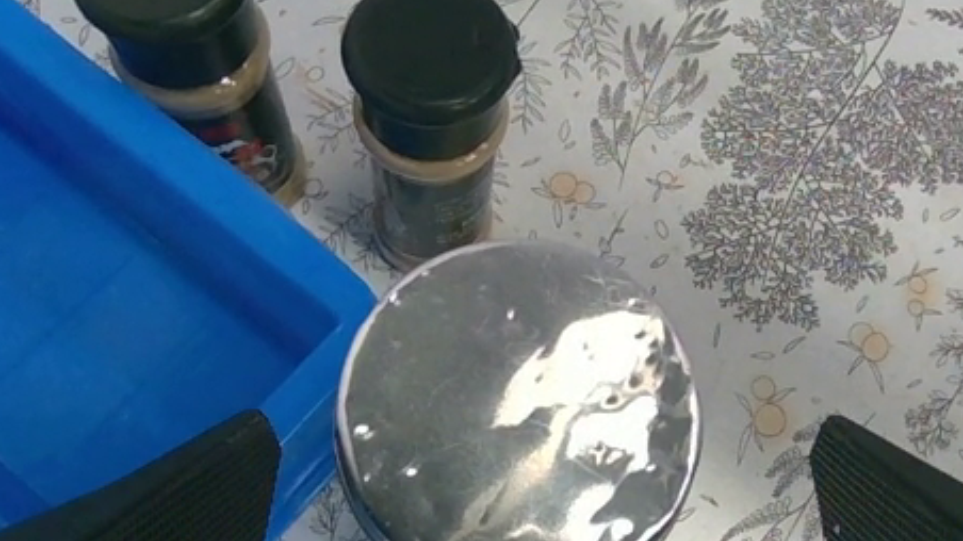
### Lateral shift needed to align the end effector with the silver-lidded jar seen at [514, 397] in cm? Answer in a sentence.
That's 0.5 cm left.

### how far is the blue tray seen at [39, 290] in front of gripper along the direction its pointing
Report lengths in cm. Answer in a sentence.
The blue tray is 10.8 cm ahead.

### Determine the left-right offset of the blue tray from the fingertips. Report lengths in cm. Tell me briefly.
Just about 16.2 cm left.

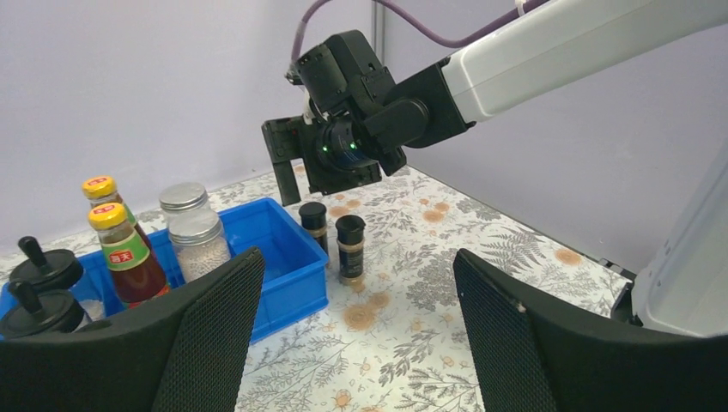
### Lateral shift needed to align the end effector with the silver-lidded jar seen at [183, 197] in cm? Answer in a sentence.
That's 23.2 cm left.

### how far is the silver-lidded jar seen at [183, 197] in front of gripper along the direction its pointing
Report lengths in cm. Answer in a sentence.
The silver-lidded jar seen at [183, 197] is 23.2 cm ahead.

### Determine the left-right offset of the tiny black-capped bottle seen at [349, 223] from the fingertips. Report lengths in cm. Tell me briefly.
Just about 2.1 cm left.

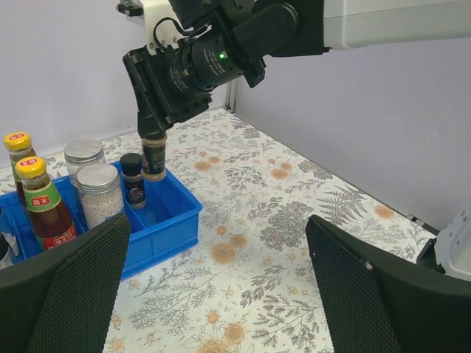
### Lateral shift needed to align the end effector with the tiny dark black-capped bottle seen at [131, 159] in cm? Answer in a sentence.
That's 16.2 cm left.

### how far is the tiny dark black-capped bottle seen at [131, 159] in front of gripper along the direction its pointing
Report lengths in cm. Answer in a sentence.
The tiny dark black-capped bottle seen at [131, 159] is 31.0 cm ahead.

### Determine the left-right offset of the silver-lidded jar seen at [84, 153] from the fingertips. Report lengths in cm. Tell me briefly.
Just about 21.4 cm left.

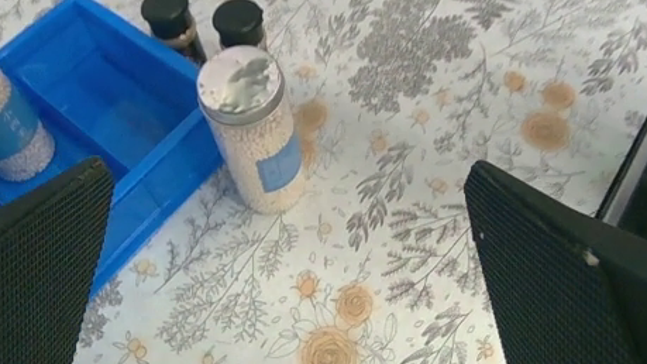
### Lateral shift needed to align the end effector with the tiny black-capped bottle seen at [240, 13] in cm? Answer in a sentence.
That's 4.6 cm left.

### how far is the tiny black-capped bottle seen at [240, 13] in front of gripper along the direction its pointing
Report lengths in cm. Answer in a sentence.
The tiny black-capped bottle seen at [240, 13] is 28.7 cm ahead.

